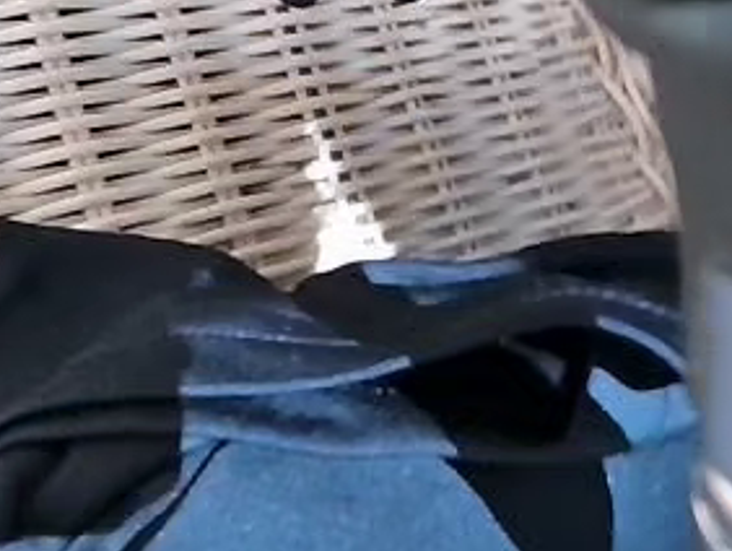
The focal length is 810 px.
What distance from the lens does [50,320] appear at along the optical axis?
153mm

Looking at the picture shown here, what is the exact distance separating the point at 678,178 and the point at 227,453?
0.10 m

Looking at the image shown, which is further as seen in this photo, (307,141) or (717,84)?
(307,141)

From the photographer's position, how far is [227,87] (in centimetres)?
23.2

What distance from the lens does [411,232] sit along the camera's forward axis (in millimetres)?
246

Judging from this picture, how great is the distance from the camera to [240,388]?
0.14 metres

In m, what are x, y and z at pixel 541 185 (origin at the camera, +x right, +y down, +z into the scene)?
(0.056, -0.030, 0.266)

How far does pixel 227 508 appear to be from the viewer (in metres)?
0.14

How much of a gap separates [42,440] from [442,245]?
5.53 inches

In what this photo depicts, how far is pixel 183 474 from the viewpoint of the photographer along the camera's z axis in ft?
0.45

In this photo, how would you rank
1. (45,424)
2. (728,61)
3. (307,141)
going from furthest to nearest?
1. (307,141)
2. (45,424)
3. (728,61)

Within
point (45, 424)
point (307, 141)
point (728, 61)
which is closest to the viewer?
point (728, 61)

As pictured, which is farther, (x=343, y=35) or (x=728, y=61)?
(x=343, y=35)

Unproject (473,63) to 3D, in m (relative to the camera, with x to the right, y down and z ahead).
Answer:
(0.035, -0.070, 0.265)

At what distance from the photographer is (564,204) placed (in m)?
0.27

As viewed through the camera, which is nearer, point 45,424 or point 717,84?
point 717,84

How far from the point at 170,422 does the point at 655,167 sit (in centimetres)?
20.5

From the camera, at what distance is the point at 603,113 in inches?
11.03

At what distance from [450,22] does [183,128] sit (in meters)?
0.10

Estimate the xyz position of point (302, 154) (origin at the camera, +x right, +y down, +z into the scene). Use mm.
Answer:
(-19, -36, 237)

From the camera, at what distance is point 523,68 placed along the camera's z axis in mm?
272

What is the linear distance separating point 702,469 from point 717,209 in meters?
0.03

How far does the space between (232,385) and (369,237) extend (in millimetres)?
106
